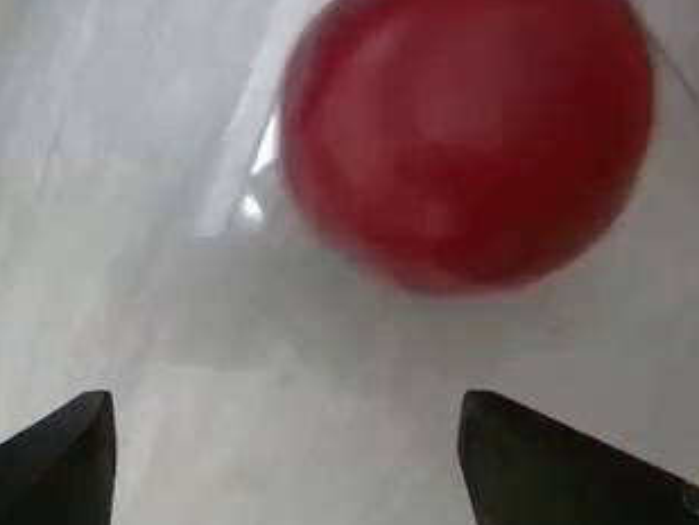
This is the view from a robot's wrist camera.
How far into the scene is the spot at (188, 173), counting from the camera? Use m.
Answer: 0.187
In this picture, how far from the camera is the red fruit at pixel (467, 114)? Use m.
Answer: 0.128
Depth estimate for the spot at (324, 277), please. Use m.
Answer: 0.190
Pick the farther one: the spot at (125, 188) or the spot at (672, 519).
Answer: spot at (125, 188)
How far does the spot at (652, 519) lie from the point of view of this shot? Use m.
Answer: 0.071
